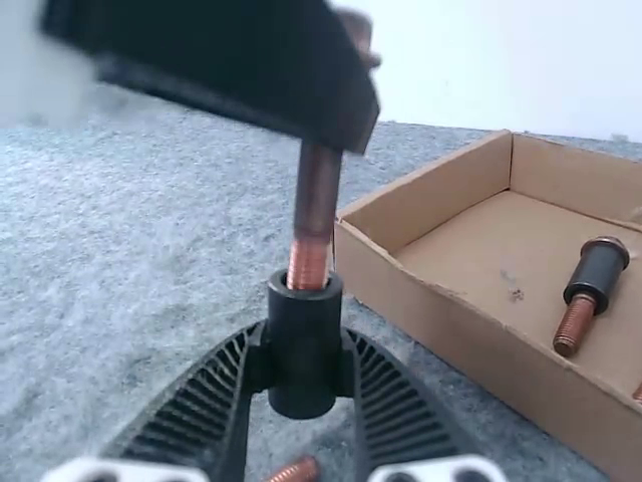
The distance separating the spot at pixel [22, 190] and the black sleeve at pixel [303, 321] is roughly 39 cm.
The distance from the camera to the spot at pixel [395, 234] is 24 cm.
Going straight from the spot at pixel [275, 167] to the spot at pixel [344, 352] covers 29 cm.
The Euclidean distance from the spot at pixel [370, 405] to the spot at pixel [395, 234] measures 16 cm.
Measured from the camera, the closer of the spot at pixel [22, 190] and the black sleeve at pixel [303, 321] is the black sleeve at pixel [303, 321].
